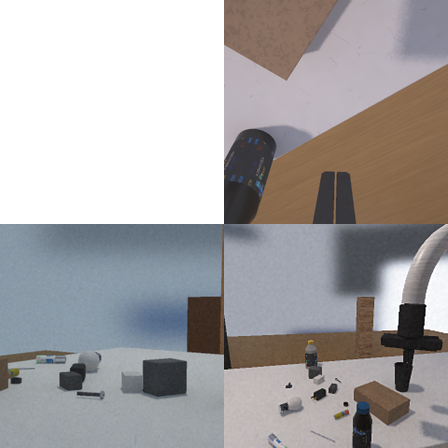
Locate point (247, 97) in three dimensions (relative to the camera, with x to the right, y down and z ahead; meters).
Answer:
(-0.088, -0.015, 0.251)

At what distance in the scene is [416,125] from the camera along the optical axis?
104.0cm

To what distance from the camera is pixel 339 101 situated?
0.253 meters

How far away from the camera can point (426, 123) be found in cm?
103.4

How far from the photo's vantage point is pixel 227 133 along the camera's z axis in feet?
0.909

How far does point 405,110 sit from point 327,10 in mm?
889

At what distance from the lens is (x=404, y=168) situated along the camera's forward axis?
1180 mm

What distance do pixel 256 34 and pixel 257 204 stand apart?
14.2cm

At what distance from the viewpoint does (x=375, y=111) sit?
3.289 feet

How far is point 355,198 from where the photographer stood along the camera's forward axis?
130.5cm

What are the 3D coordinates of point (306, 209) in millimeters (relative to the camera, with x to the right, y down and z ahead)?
(-159, 523, 1357)

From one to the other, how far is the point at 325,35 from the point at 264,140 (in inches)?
4.96

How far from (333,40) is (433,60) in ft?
0.305

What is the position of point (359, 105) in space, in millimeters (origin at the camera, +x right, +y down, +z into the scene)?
(24, -7, 255)

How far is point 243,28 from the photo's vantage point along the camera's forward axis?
165 mm

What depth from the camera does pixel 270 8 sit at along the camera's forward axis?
15.8 cm
